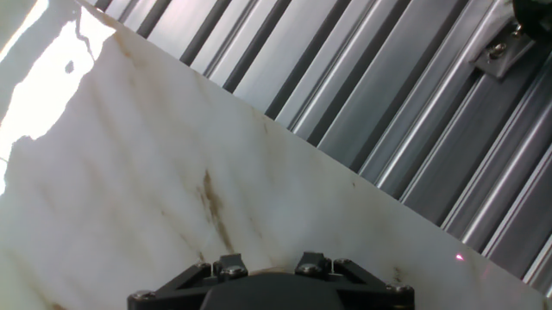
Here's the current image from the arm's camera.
Relative to the camera, the spot at pixel [324, 217] sits at a depth of 305 mm.
In camera coordinates, the spot at pixel [191, 217] has a depth of 303 mm.
The camera sees the spot at pixel [293, 223] at a depth of 304 mm.
From where the picture was taken, the spot at pixel [129, 283] is about 302 mm away.
The range from the camera to the spot at pixel [155, 214] is 303 mm.
From the viewpoint of this photo, the spot at pixel [231, 167] is 305 mm away.
